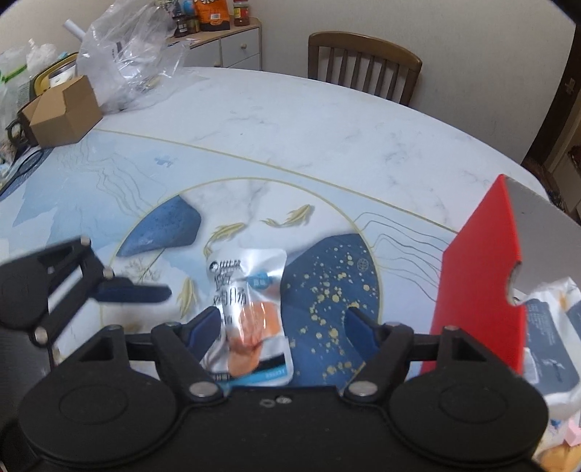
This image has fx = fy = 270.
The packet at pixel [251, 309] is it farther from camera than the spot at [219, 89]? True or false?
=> False.
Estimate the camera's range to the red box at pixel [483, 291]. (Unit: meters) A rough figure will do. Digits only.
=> 0.13
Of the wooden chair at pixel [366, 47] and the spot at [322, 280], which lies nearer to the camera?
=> spot at [322, 280]
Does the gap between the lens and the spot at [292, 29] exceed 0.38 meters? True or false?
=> True.
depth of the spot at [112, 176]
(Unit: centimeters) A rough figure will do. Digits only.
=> 30
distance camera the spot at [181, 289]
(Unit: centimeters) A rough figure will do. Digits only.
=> 21
